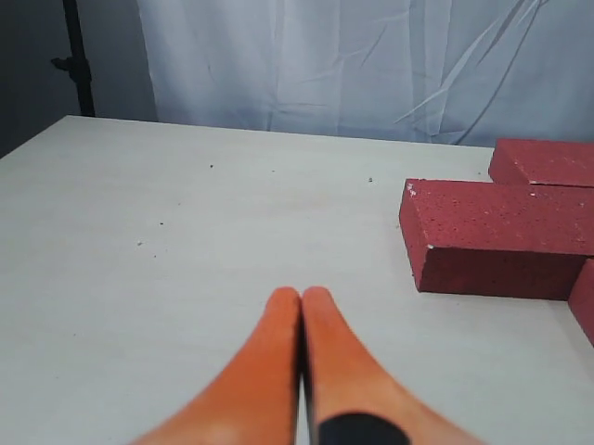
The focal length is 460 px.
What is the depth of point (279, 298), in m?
0.109
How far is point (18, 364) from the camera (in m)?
0.320
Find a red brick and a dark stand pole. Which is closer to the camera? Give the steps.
Red brick: at (582, 294), depth ≈ 37.5 cm
Dark stand pole: at (77, 67), depth ≈ 71.2 cm
Comparison: 37.5 < 71.2
Closer to the camera: red brick
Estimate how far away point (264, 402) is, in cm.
6.8
